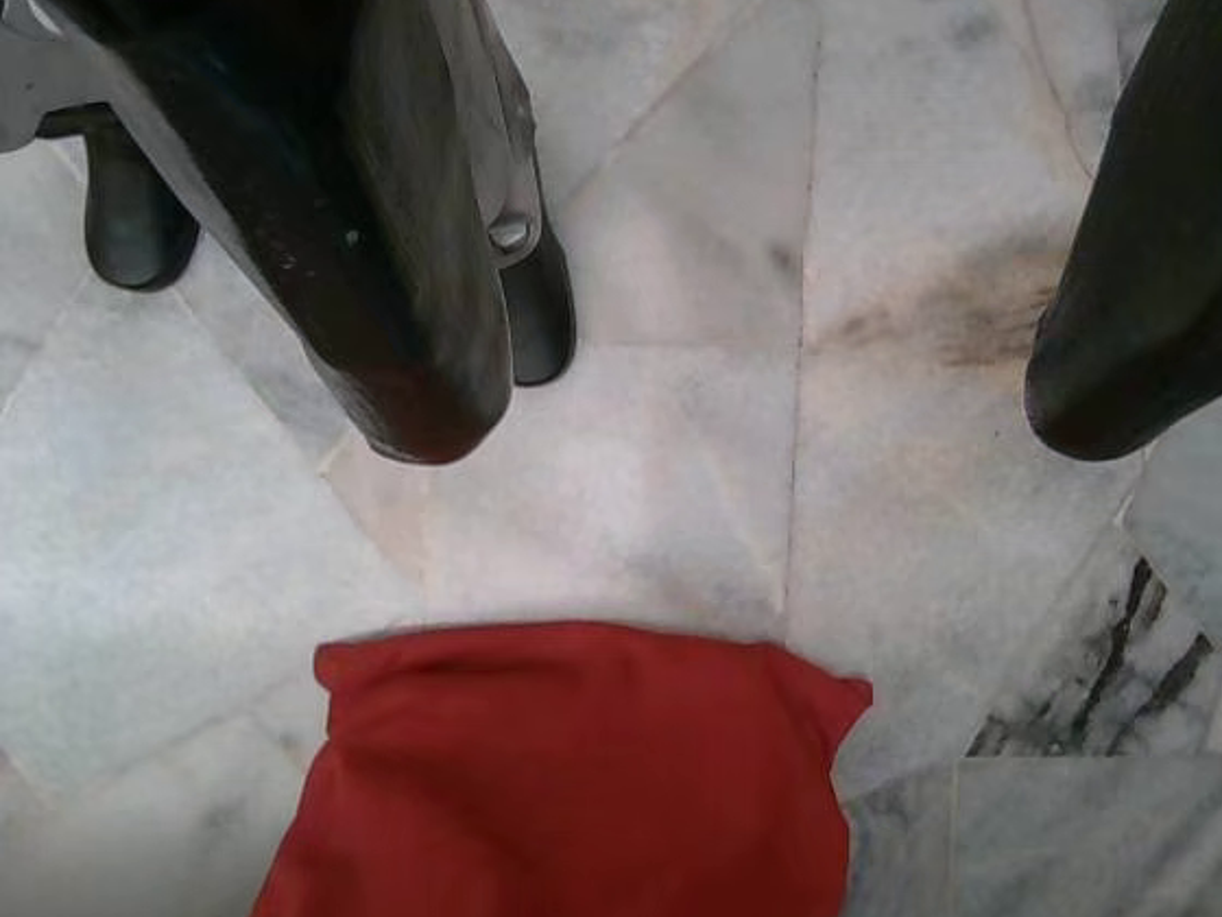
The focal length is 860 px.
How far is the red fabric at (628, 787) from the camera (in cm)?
54.5
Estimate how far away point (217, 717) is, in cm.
61.3
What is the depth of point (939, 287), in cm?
64.6
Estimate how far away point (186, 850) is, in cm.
61.6
